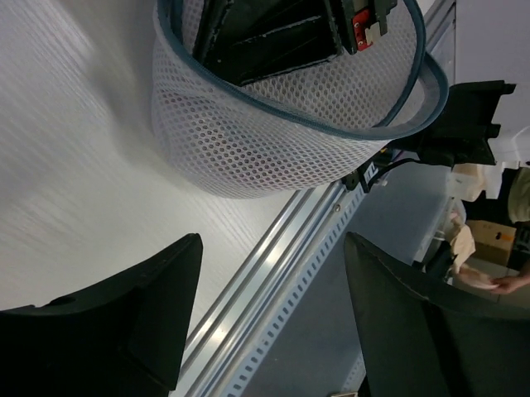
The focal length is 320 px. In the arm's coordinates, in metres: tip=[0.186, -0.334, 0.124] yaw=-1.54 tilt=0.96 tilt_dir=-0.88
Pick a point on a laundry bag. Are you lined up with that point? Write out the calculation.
Laundry bag: pixel (299, 128)
Where the gripper would land if lowered straight down: (149, 190)
Offset right in the image: about 0.036 m
Offset up in the image: about 0.047 m
Image right, in the arm's axes = (cos(yaw), sin(yaw)) = (cos(-1.54), sin(-1.54)) = (0.031, -1.000)
Image up, in the arm's axes = (-sin(yaw), cos(yaw)) = (1.000, 0.031)
Move = offset right * image right + offset up * image up = 0.036 * (0.031, -1.000) + 0.047 * (1.000, 0.031) = (0.048, -0.035) m
New position = tip + move = (0.186, -0.334) + (0.048, -0.035) = (0.234, -0.369) m
Length of the move = sqrt(0.048^2 + (-0.035)^2) = 0.059 m
Lined up (within 0.02 m)? 0.059 >= 0.02, so no
